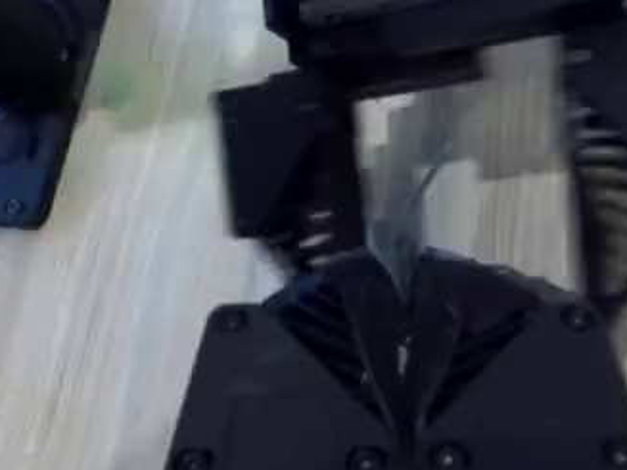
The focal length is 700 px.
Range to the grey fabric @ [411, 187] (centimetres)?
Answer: 32.5 cm, roughly.
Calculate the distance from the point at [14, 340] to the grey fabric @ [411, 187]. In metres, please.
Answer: That's roughly 0.229 m.
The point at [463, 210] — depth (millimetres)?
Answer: Close to 312 mm.
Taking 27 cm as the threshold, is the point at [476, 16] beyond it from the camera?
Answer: no
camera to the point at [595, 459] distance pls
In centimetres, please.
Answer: Somewhere near 10.9 cm.
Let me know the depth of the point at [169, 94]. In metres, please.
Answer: I'd say 0.398 m.
